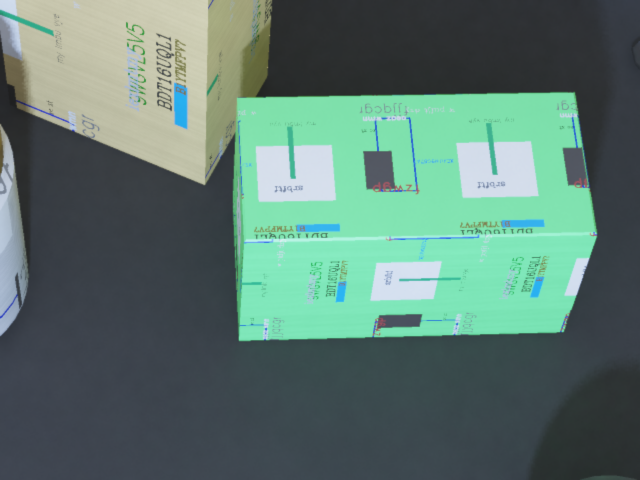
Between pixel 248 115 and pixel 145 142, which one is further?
pixel 145 142

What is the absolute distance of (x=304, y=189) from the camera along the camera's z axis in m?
0.731

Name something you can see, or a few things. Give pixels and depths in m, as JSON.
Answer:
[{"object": "box", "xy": [409, 215], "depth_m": 0.728}]

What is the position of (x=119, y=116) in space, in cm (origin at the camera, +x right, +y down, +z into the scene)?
(-8.2, -5.1, 80.5)

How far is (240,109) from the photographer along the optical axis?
0.748 m

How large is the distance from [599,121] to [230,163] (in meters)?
0.162

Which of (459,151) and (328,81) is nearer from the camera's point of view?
(459,151)

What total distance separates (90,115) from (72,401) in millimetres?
125

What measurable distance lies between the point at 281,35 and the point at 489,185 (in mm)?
166

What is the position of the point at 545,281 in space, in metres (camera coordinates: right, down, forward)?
(0.087, 0.016, 0.757)

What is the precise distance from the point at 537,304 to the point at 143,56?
182 millimetres

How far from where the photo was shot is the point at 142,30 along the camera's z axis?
748 mm

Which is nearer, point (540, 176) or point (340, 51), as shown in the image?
point (540, 176)

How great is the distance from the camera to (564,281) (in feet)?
2.487

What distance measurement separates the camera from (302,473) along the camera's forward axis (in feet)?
2.479

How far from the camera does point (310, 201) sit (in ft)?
2.390

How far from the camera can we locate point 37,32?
78.0 centimetres

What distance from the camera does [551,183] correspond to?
0.739m
